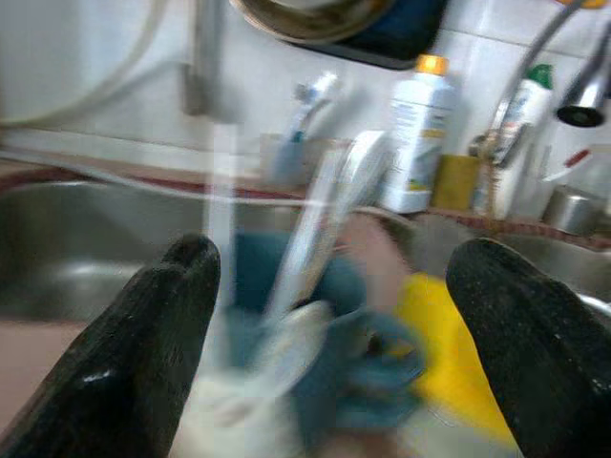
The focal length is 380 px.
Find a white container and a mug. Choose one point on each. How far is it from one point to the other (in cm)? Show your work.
White container: pixel (423, 104), depth ~ 53.5 cm
Mug: pixel (350, 388), depth ~ 17.6 cm
Gap in the image plane ~ 28.5 cm
Depth gap = 53.5 - 17.6 = 35.9 cm
Total distance = sqrt(gap in the image plane**2 + depth gap**2) = sqrt(28.5**2 + 35.9**2) = 45.8 cm
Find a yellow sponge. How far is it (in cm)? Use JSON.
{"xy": [451, 386], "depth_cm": 16.7}
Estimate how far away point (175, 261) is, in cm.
8.2
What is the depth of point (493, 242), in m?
0.10
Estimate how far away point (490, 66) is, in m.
0.62
